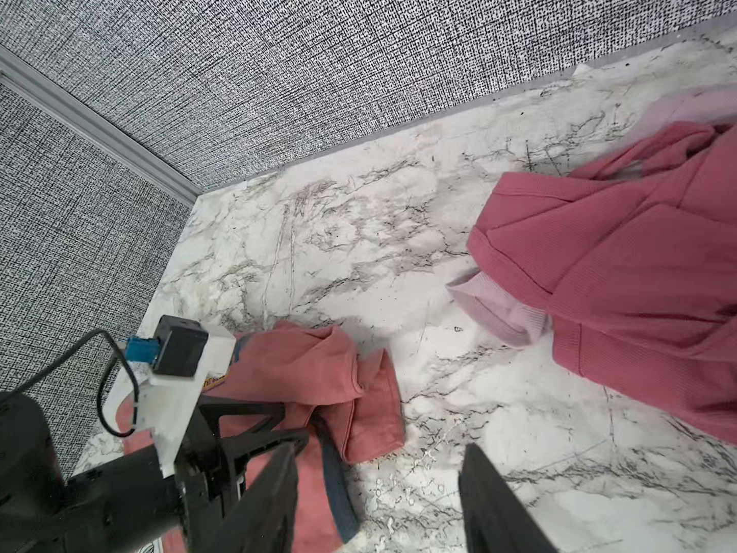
If you measured from the camera, how much farther would the spot at pixel column 83, row 407 be than the spot at pixel column 297, row 297? In centimetres, please.
=> 20.2
If you measured from the camera, how much farther would the spot at pixel column 597, row 128 be than the spot at pixel column 666, row 134? In centimetres, please.
=> 8.8
If you measured from the camera, how much farther would the spot at pixel column 148, row 306 be than the spot at pixel column 334, row 152? In centimetres, please.
=> 20.6
